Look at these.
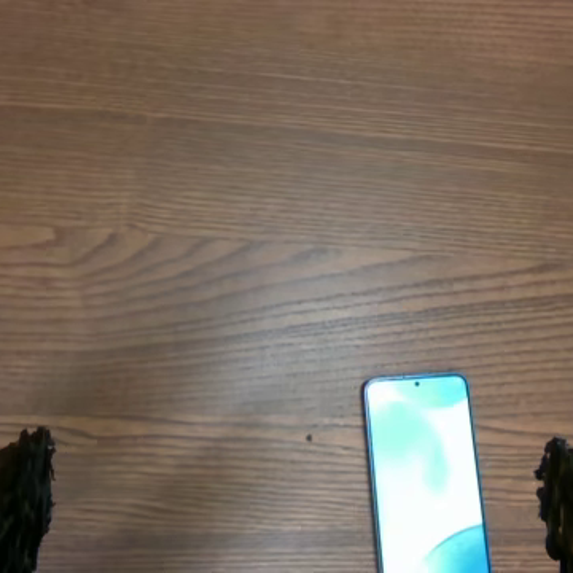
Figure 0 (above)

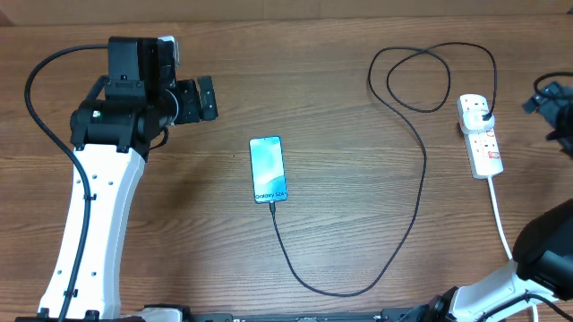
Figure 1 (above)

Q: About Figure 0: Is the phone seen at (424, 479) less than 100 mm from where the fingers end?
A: no
